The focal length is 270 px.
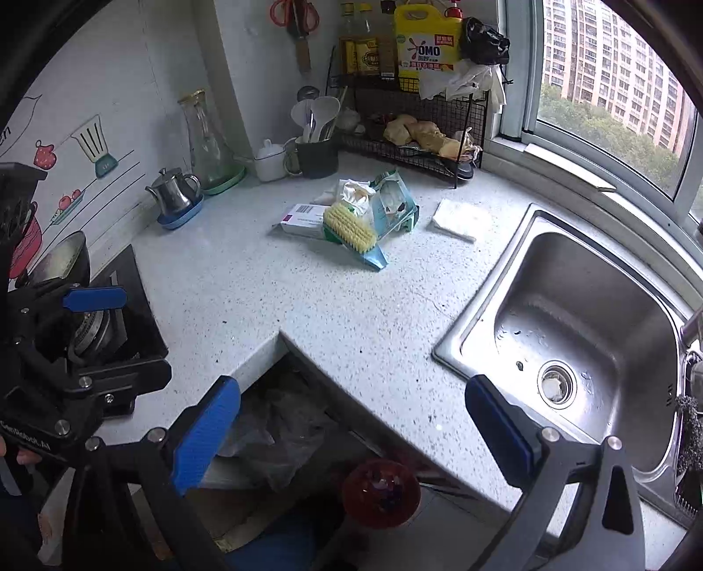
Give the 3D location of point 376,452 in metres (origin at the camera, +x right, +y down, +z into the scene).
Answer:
(0.074, 0.528, 0.803)

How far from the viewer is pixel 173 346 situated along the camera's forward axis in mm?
301

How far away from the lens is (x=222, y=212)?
1.621 ft

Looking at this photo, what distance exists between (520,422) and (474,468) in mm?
172

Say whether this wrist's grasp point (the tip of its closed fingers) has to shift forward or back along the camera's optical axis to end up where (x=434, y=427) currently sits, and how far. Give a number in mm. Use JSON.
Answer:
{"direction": "forward", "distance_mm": 91}

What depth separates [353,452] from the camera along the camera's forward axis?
2.776ft

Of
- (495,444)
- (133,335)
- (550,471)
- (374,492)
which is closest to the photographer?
(550,471)

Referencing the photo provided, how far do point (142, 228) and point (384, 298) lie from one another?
65.5 centimetres

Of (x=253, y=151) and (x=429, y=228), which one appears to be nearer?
(x=429, y=228)

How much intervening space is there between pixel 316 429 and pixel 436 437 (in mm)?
675

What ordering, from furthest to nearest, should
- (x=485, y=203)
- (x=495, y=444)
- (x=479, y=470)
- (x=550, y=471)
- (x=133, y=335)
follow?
(x=485, y=203) → (x=133, y=335) → (x=479, y=470) → (x=495, y=444) → (x=550, y=471)

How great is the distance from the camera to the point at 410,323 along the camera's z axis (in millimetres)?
294

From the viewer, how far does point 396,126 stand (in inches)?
18.19

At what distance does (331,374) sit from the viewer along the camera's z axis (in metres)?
0.265

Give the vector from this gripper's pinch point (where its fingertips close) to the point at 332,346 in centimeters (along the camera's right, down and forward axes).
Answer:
(-2.5, 1.7, 15.7)

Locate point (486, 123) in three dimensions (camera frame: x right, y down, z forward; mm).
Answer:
(288, -382, 443)

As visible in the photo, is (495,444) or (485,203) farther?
(485,203)

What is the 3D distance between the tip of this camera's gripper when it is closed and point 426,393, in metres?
0.144

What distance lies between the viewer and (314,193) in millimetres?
490

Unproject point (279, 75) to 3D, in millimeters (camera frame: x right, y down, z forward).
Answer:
(-175, -518, 444)

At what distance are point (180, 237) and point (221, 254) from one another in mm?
158

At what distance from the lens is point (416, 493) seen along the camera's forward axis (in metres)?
0.582

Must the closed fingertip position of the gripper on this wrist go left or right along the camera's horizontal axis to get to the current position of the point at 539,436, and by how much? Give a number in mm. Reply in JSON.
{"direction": "right", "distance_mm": 58}

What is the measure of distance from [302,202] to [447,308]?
0.333 m

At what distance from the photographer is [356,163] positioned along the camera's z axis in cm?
56.2

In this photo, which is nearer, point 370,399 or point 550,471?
point 550,471

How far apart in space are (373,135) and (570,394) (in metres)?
0.717
